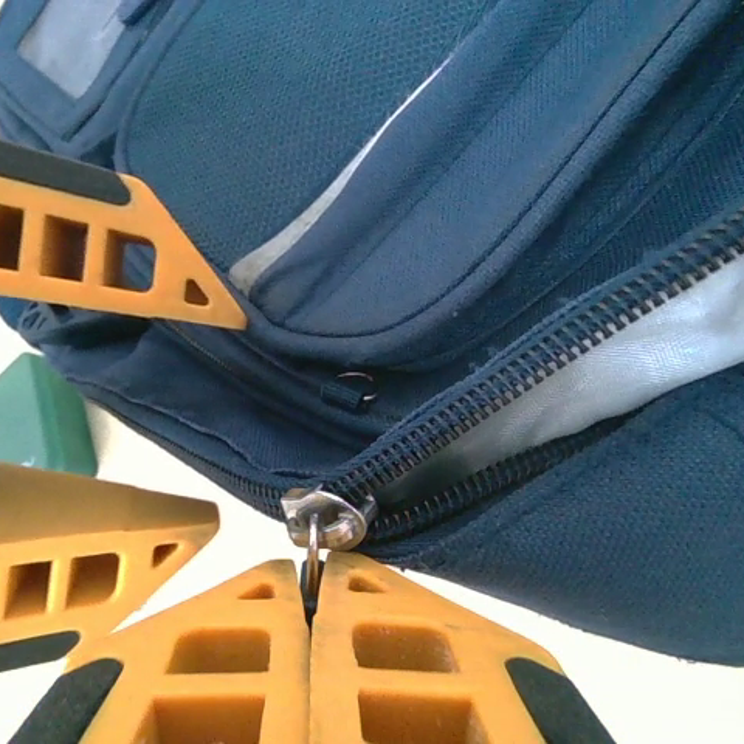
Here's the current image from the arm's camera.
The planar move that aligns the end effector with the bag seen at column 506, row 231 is 0.03m right and 0.05m up.
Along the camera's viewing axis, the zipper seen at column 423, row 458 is 0.08m out.
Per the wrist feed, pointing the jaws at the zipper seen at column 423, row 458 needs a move up.
